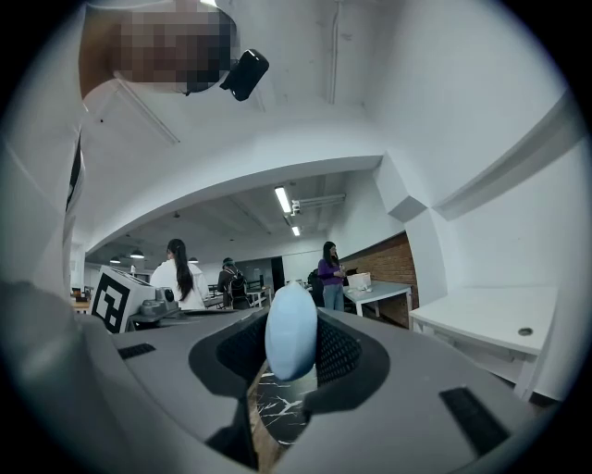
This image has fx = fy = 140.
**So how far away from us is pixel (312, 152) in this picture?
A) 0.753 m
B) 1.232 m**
B

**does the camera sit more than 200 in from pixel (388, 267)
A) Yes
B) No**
B

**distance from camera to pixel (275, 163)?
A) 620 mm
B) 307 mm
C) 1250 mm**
C

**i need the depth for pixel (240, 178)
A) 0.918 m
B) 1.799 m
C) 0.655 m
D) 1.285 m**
D

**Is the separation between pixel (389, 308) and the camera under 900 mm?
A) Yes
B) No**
B

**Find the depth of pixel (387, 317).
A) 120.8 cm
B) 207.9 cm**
B

